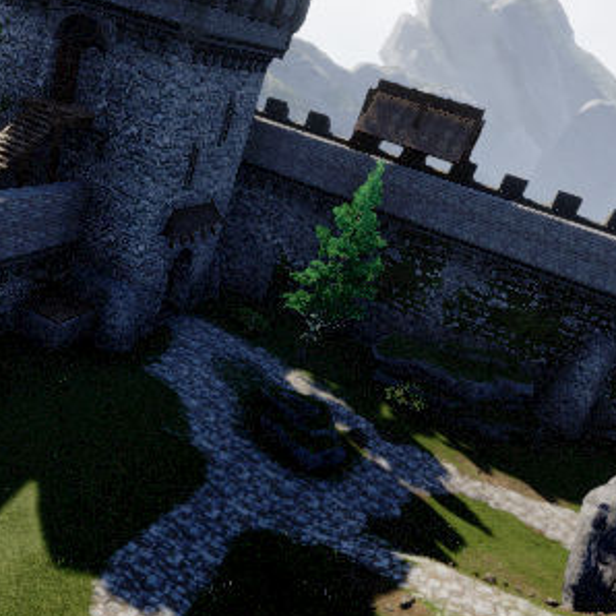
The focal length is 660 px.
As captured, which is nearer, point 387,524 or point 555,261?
point 387,524

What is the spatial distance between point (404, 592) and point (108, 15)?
81.5 ft

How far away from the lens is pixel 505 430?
1427 inches

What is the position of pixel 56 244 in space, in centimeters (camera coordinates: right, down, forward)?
(-1144, -291, 2896)

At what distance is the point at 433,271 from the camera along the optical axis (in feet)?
135

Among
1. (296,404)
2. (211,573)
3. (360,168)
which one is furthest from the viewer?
(360,168)

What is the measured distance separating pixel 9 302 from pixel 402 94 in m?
25.3

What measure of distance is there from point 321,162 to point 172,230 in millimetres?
12472

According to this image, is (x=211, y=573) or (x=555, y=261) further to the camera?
(x=555, y=261)

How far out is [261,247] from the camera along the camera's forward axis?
4369cm

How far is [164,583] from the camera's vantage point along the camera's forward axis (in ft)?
60.4

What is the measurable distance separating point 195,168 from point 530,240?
1842 centimetres

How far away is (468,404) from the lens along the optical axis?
3614 cm

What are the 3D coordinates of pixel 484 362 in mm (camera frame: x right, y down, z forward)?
(9023, 3081, 37578)

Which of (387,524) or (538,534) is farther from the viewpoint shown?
(538,534)

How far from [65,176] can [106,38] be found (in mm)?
6290

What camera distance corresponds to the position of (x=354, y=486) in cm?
2656

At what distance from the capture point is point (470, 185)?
42.8m

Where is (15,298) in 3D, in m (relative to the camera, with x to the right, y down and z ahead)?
(-13.24, -0.49, 28.27)

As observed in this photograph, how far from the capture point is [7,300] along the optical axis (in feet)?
90.9

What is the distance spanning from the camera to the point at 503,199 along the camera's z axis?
130 feet

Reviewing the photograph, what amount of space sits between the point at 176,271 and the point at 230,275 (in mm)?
7949

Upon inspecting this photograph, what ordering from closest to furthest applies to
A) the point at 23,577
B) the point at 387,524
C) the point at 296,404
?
the point at 23,577, the point at 387,524, the point at 296,404
